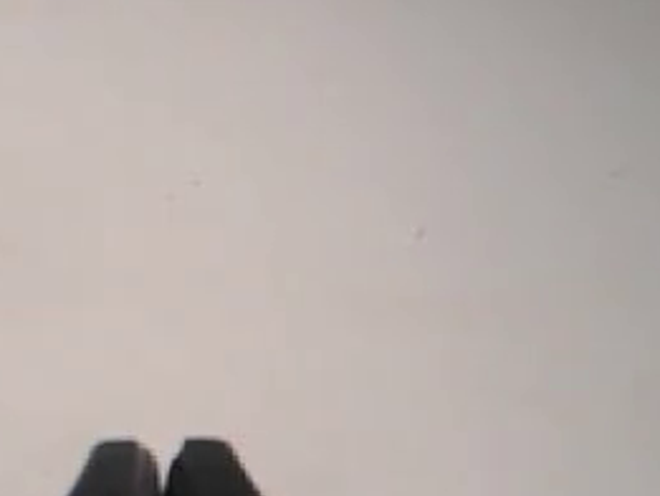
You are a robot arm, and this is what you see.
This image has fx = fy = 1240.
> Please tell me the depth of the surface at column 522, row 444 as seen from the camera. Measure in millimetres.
390 millimetres.
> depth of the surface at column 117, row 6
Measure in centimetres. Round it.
64 centimetres.
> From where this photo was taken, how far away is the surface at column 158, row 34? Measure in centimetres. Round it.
61 centimetres.
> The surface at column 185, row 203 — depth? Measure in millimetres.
492 millimetres.
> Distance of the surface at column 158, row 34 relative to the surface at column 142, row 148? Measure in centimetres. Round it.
11 centimetres.
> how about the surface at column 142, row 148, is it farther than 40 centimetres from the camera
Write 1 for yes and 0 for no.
1
